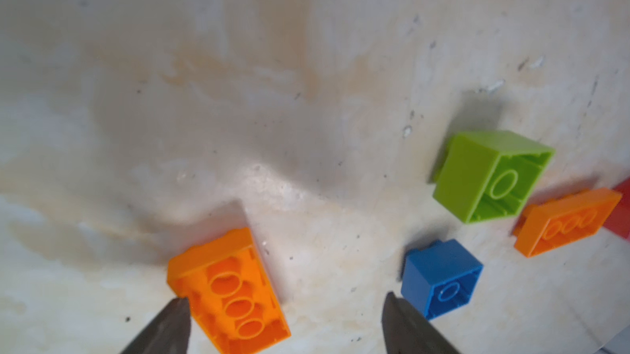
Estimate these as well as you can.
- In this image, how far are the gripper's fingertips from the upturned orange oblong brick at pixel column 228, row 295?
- About 2.1 centimetres.
